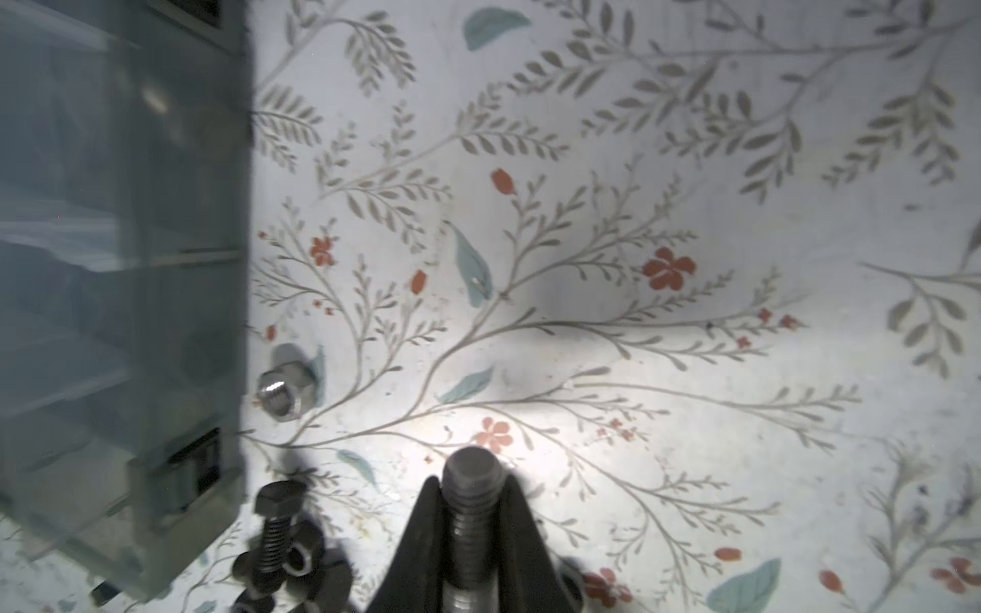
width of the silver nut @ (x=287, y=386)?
0.028 metres
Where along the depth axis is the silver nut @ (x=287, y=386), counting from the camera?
0.158 metres
